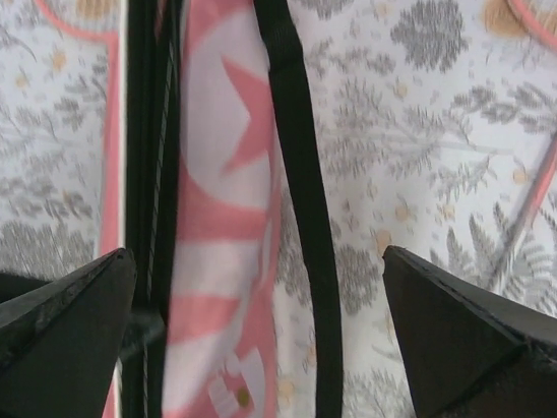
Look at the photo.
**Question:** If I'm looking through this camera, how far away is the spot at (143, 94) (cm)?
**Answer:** 15.6 cm

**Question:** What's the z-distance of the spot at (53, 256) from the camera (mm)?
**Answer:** 369 mm

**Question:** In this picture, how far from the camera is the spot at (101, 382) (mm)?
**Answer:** 117 mm

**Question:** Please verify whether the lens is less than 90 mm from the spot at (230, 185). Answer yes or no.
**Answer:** no

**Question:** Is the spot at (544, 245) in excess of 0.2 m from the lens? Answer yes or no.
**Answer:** yes

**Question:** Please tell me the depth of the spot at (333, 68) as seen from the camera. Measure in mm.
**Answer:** 358 mm

